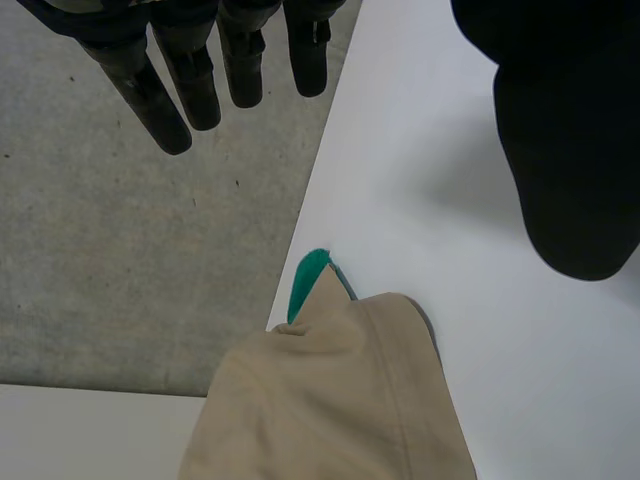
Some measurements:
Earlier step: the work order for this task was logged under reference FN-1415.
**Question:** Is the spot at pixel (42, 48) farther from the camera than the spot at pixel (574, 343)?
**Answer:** yes

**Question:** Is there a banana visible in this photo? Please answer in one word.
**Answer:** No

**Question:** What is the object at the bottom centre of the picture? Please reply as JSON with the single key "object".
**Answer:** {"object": "beige cloth"}

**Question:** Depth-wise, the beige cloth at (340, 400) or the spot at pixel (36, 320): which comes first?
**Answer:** the beige cloth at (340, 400)

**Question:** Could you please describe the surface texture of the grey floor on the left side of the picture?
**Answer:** Mottled, with small dark specks

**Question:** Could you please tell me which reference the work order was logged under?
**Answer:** Reference FN-1415

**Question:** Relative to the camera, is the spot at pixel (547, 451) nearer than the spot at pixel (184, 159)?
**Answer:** yes

